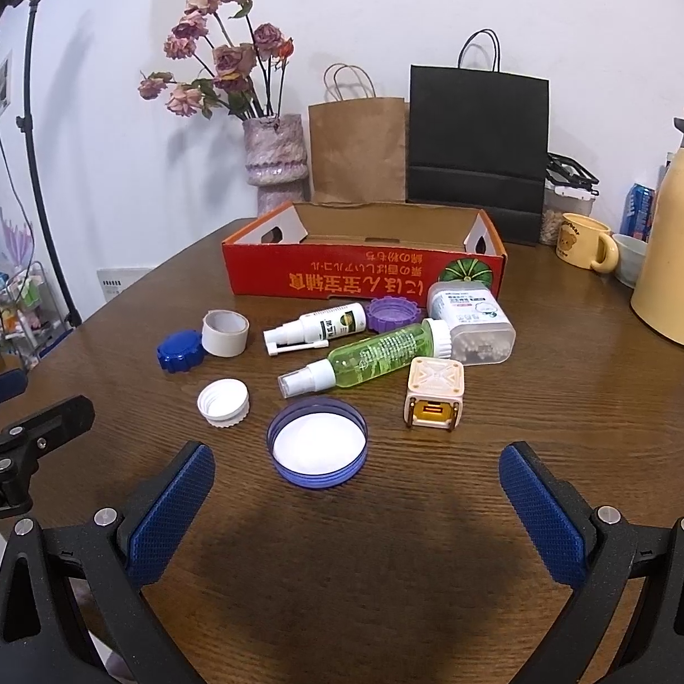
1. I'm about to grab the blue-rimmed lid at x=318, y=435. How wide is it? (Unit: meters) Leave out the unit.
0.068
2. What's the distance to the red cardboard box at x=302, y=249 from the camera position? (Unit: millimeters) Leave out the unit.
362
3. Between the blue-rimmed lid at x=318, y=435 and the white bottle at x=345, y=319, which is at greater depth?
white bottle
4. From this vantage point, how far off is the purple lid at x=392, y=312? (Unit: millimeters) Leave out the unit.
333
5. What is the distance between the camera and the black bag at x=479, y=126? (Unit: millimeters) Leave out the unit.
482
